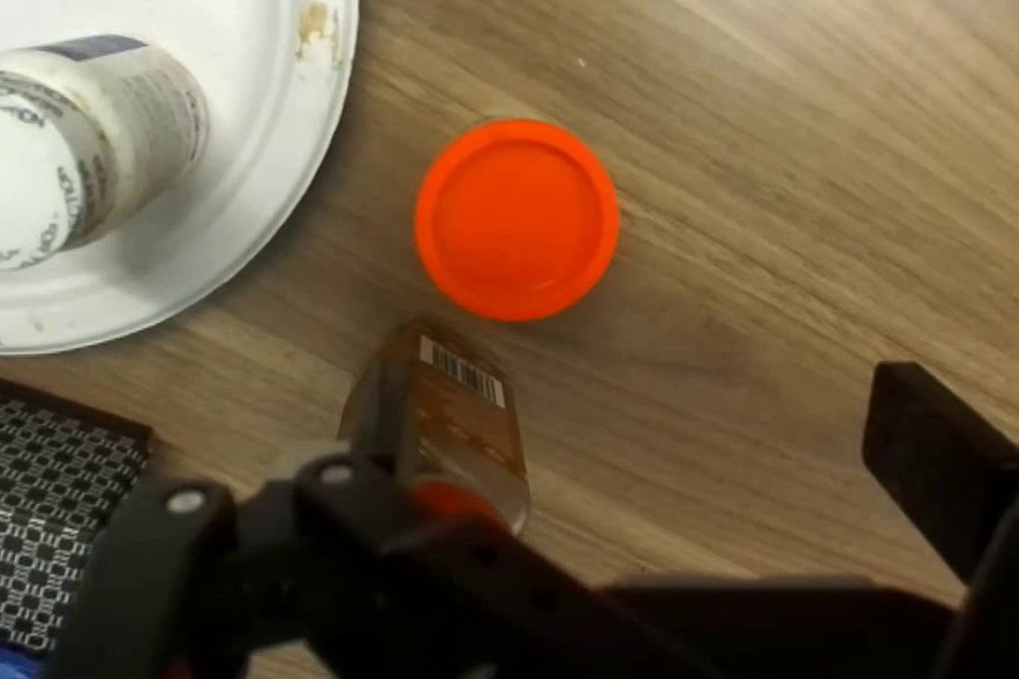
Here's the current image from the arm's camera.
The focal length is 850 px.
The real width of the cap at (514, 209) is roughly 5.0 cm.
